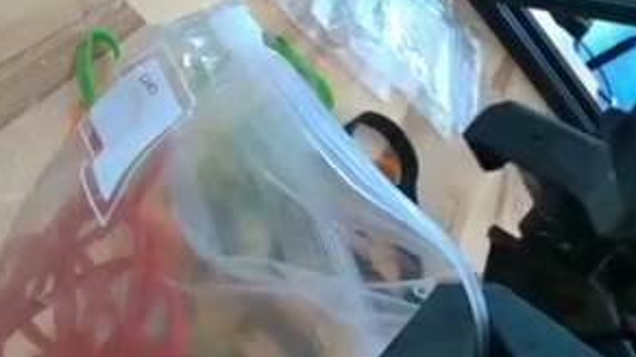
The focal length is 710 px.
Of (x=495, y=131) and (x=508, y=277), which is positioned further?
(x=508, y=277)

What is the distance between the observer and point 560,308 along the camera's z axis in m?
0.256

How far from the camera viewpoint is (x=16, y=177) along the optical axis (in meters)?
0.303

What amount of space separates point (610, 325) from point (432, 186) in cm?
26.5

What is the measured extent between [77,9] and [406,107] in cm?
25.0

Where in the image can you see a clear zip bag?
[179,216]

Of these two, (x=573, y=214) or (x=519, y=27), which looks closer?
(x=573, y=214)

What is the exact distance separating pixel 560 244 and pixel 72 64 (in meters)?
0.236

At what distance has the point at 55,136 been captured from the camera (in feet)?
1.060

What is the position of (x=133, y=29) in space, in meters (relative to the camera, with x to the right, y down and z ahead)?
(-0.093, -0.077, 0.381)

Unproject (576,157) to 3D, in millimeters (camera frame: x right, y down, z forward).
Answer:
(81, -7, 214)

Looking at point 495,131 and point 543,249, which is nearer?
point 495,131

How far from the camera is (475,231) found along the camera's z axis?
52.9 cm

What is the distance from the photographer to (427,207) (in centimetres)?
49.6

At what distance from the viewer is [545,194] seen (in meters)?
0.237

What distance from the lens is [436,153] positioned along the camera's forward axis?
0.534 m

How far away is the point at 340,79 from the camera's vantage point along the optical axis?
1.592 ft

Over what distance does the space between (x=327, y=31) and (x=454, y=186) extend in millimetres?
149
